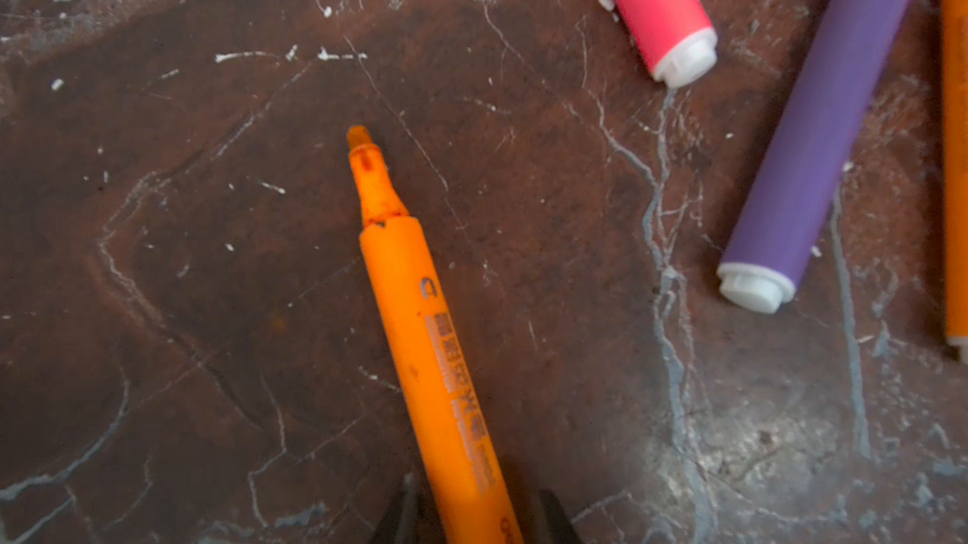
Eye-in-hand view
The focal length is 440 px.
Vertical direction of the purple pen @ (x=835, y=113) from the uncapped orange pen @ (x=439, y=366) in the frame: up
direction to move the uncapped orange pen @ (x=439, y=366) to reach the purple pen @ (x=835, y=113), left or right: right
